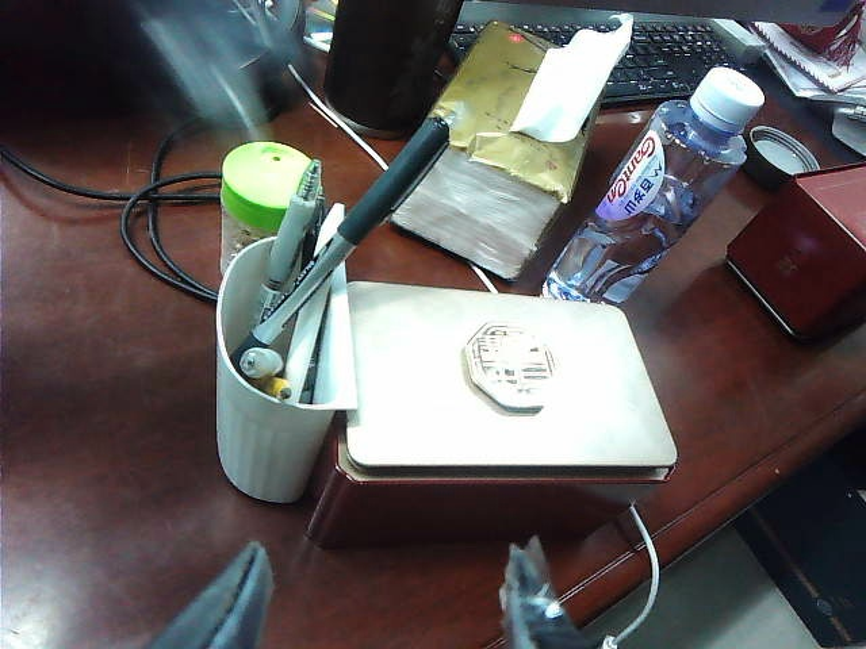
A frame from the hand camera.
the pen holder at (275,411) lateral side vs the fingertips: left
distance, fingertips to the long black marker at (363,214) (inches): 6.6
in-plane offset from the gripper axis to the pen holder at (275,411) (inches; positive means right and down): (-2.2, 2.6)
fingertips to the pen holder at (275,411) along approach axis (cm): 11.5
